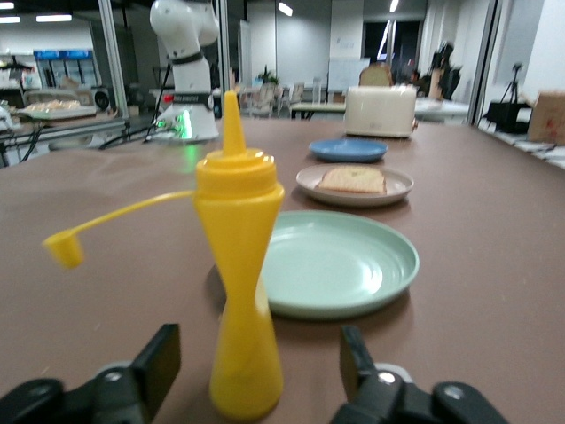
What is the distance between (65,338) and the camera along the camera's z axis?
0.856 ft

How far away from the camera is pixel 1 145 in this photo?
4.310 ft

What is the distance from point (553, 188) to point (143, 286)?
70.5 centimetres

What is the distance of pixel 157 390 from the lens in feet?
0.406

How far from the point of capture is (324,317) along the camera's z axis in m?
0.259

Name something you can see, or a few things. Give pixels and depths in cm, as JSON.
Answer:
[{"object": "upright bottle", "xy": [239, 265], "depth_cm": 15.8}]

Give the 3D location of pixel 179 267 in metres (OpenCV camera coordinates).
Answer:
(-0.108, 0.058, 0.361)

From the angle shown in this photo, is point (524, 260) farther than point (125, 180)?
No

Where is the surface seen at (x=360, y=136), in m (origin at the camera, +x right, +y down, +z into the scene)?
(0.278, -0.271, 1.223)

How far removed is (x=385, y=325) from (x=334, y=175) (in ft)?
1.289

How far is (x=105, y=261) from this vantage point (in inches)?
14.71

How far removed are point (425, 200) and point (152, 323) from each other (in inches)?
17.91

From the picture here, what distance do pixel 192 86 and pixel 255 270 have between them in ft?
3.382

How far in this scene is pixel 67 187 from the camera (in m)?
0.627

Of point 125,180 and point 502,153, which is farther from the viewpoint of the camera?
point 502,153

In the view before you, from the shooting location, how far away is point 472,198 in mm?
568

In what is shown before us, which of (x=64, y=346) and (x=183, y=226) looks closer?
(x=64, y=346)

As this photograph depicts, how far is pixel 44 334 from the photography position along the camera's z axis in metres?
0.264
